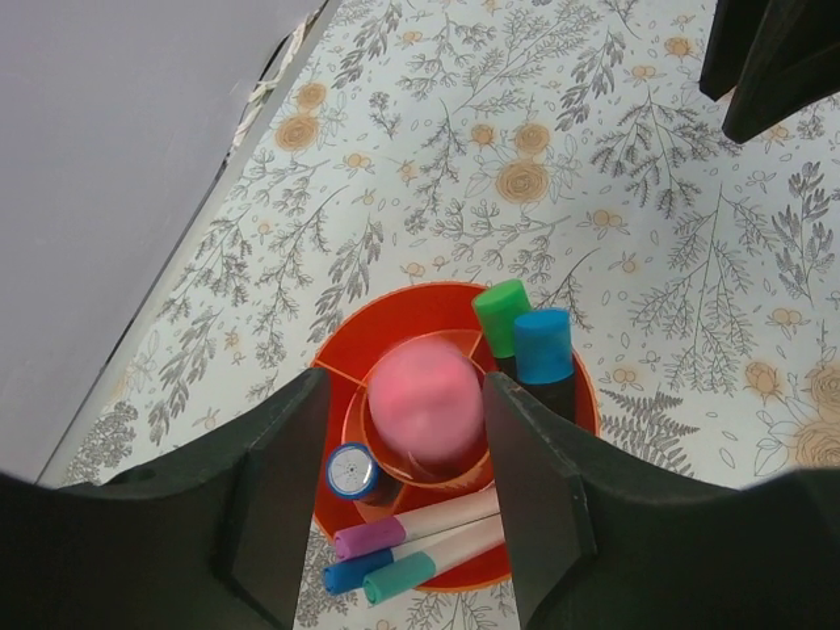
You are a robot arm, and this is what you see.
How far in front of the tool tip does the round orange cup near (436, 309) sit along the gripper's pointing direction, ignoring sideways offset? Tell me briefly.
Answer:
Approximately 10.3 cm.
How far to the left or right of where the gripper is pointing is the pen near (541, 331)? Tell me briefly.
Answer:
I'd say 6.0 cm right.
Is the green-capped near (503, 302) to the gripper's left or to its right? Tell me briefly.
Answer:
From what I can see, right.
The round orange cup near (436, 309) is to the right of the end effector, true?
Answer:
Yes.
